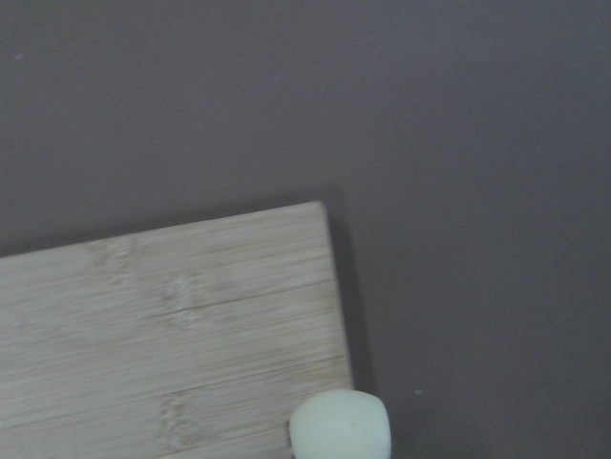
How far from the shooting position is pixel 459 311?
194 mm

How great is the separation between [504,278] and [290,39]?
0.142 meters

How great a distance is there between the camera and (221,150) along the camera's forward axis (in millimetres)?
194

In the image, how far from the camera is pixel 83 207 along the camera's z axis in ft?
0.623

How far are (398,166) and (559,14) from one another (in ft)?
0.344

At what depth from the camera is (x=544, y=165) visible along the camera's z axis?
200 mm

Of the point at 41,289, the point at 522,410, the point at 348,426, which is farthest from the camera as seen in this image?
the point at 522,410

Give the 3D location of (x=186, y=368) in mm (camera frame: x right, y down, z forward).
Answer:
(-46, 53, 172)

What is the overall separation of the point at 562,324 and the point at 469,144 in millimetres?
89

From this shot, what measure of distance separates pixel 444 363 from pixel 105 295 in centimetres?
14.3

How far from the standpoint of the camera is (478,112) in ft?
0.657

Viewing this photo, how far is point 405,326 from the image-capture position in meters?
0.192

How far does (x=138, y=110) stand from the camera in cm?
19.4

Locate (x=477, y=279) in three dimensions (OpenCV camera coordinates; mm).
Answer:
(76, 21, 195)

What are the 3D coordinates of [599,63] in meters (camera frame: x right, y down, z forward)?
(0.135, -0.078, 0.204)

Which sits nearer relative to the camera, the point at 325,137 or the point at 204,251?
the point at 204,251

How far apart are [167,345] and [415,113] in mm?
144

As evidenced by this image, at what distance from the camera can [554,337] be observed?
19.5cm

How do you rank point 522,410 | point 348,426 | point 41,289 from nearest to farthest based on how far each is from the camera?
point 348,426 → point 41,289 → point 522,410

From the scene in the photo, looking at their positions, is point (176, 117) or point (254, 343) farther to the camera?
point (176, 117)

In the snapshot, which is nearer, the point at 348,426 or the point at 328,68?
the point at 348,426

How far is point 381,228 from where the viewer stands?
0.195 meters

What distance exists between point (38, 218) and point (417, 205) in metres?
0.163
